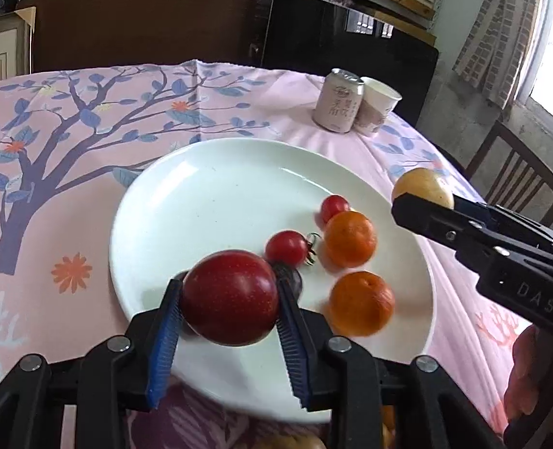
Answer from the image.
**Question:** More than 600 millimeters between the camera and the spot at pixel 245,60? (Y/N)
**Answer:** Y

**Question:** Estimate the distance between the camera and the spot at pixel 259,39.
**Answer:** about 1007 millimeters

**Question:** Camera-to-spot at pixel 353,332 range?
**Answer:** about 187 millimeters

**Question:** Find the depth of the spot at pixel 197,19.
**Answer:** about 863 millimeters

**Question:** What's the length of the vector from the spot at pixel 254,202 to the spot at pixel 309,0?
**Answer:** about 1030 millimeters

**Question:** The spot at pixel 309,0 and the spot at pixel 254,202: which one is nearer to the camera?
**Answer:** the spot at pixel 254,202

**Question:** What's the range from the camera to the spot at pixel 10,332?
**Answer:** about 127 millimeters

